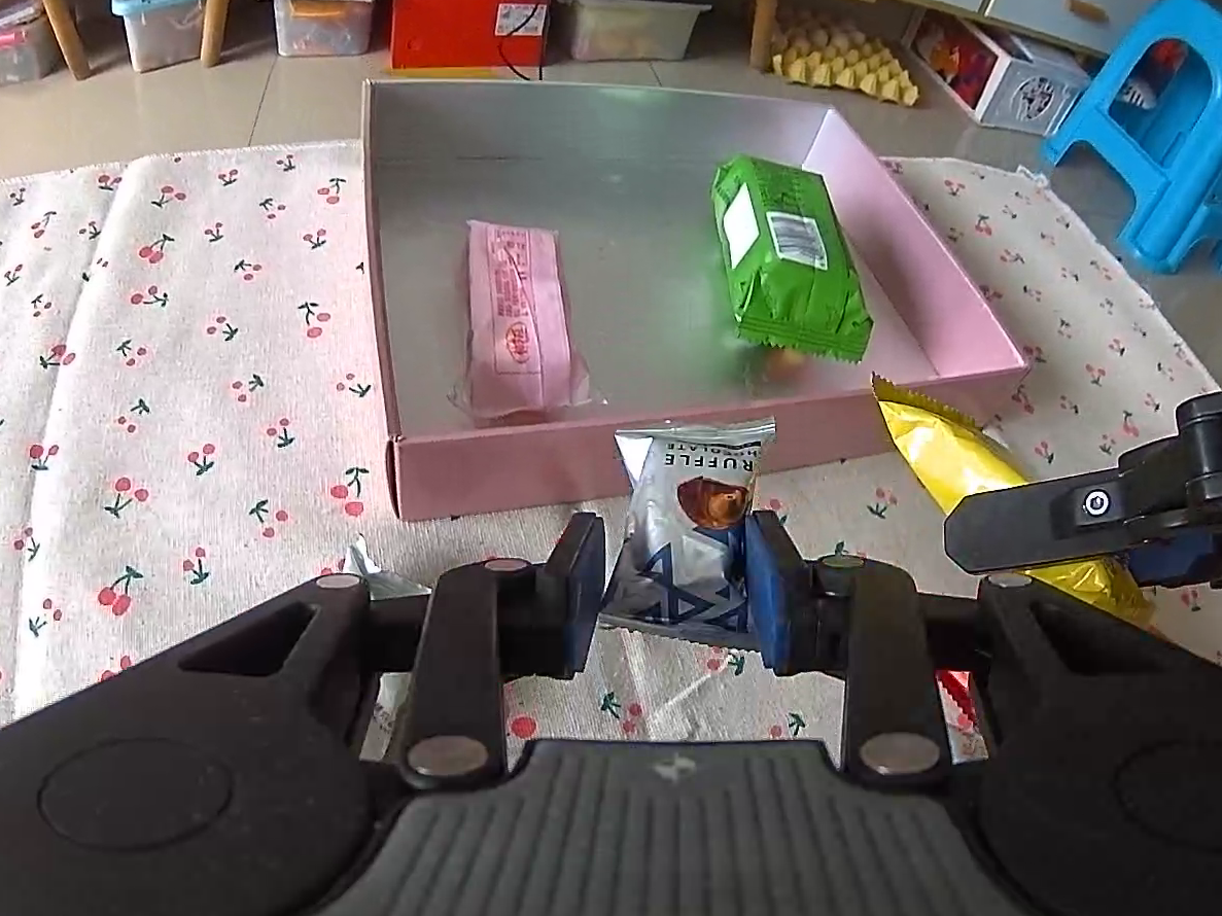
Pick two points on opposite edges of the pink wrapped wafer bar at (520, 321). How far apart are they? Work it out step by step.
True size: about 3.3 cm
Edge pixels: (468, 321), (566, 321)
Apparent size = 566 - 468 = 98 px
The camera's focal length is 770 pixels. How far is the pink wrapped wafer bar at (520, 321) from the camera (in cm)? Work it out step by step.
Depth = focal length * true size / apparent size = 770 * 3.3 / 98 = 25.9 cm
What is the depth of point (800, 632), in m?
0.102
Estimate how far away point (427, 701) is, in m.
0.068
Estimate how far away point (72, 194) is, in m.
0.278
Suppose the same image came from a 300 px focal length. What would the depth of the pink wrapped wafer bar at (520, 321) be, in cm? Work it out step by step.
Depth = focal length * true size / apparent size = 300 * 3.3 / 98 = 10.1 cm
